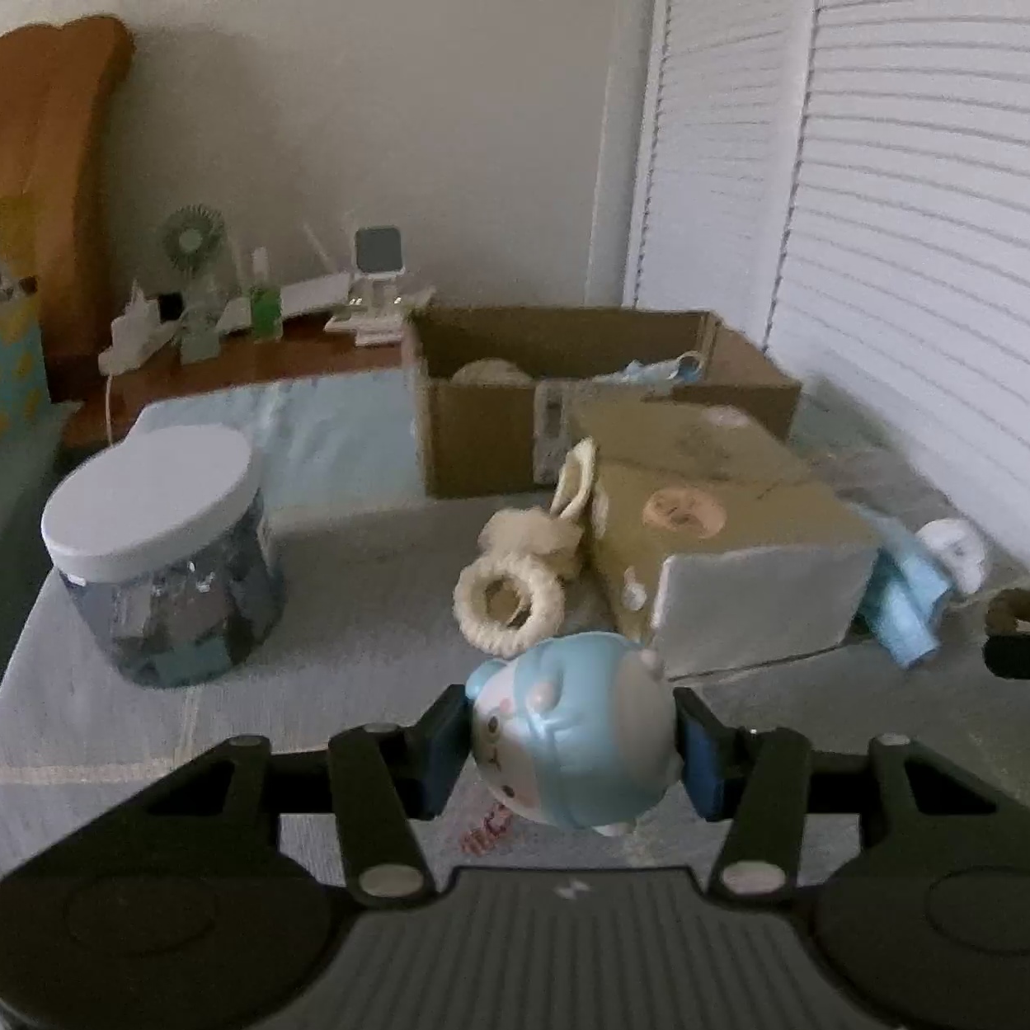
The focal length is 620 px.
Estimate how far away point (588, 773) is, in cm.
11.5
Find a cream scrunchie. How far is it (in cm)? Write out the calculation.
Location: (535, 597)
Endpoints: (460, 625), (556, 577)
Span in the image = √((556 − 460)² + (625 − 577)²) = 107 px
Physical span ≈ 4.2 cm
Distance from the camera = focal length × physical span ÷ span in the image = 620 × 4.2 ÷ 107 = 24.3 cm
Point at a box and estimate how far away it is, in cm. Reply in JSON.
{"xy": [485, 437], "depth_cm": 30.8}
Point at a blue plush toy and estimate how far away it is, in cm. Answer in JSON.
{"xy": [571, 720], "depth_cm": 11.7}
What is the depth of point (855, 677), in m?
0.24
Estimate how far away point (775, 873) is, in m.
0.06
